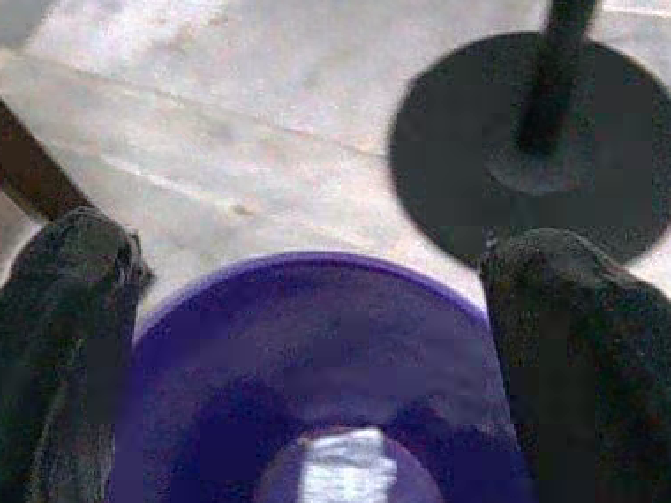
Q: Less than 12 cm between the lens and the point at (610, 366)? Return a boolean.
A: True
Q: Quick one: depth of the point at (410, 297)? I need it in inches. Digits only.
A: 16.4
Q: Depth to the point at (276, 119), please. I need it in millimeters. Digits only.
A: 805
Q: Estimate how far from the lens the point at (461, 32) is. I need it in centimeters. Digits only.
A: 82.3
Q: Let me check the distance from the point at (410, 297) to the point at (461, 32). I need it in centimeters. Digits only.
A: 50.1
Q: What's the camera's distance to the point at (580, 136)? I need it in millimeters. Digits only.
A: 741
